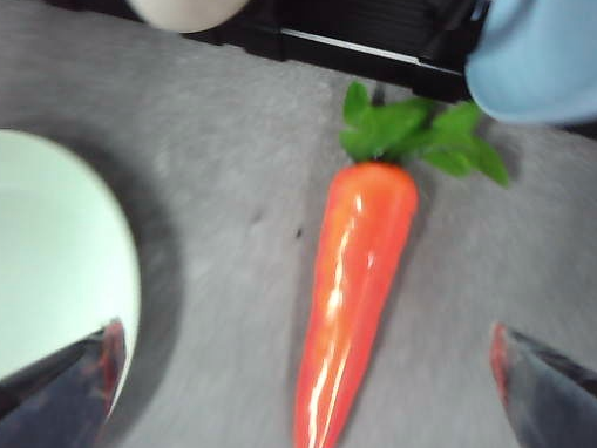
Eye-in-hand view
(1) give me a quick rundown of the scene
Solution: A shiny orange-red toy carrot with green leaves lies on a grey surface, with a pale round dish at the left edge. Along the top there's a black rack-like object, part of something off-white and part of a light blue item. Blurry gripper fingers show at the lower left and right.
(2) How far does the camera sit from pixel (262, 25)?
Solution: 27.5 cm
(3) Need depth of the plate at (8, 260) from the camera.
Solution: 29.6 cm
(4) How far does the plate at (8, 260) sit from pixel (357, 122)?
Solution: 20.4 cm
(5) Estimate how far the carrot at (348, 297) lies from pixel (286, 58) in the physical scene.
Solution: 14.1 cm
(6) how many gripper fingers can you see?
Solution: Two gripper fingers are visible.
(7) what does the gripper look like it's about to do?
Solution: It looks lined up to pick up the toy carrot between its fingers.
